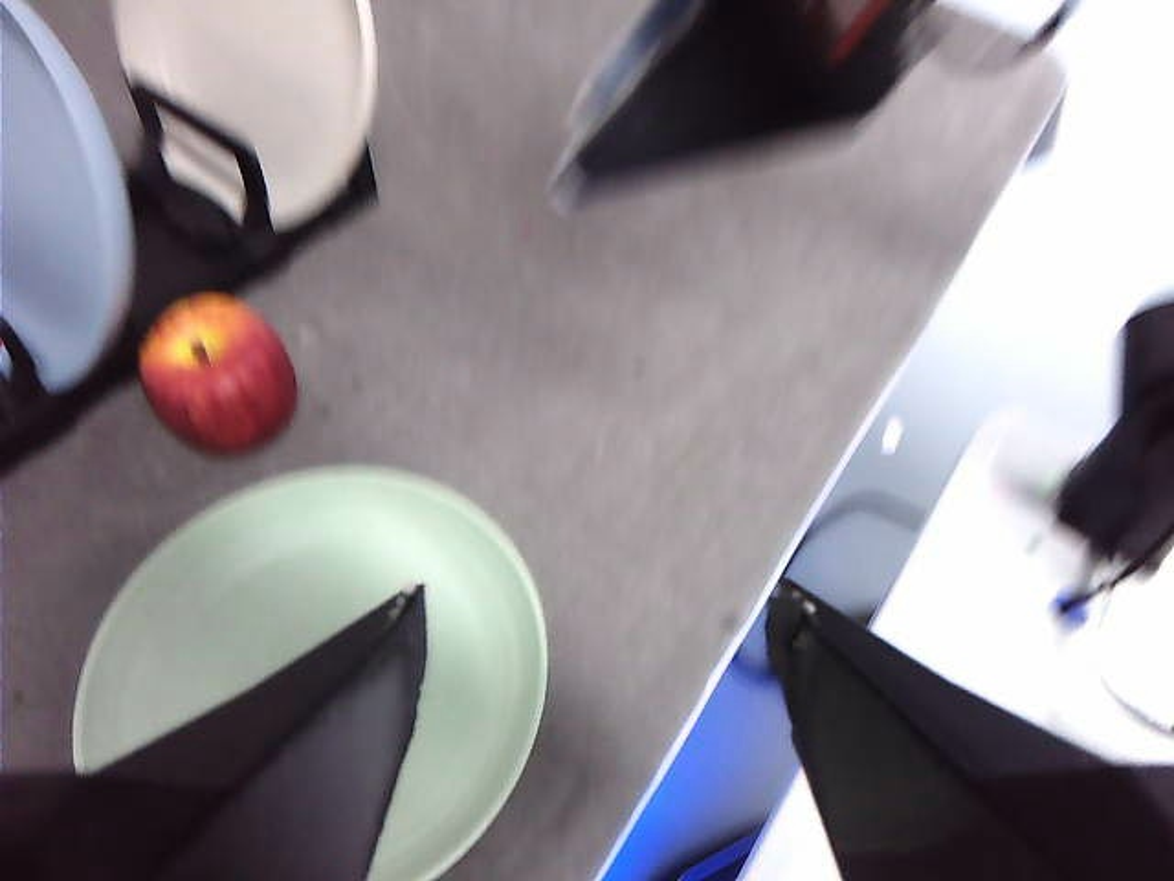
1. If the robot was trying to centre the apple, did its aim overshoot to the right?
A: no
B: yes
B
2. Rotating the image by a half turn, which half holds the apple, left or right?
A: left
B: right
B
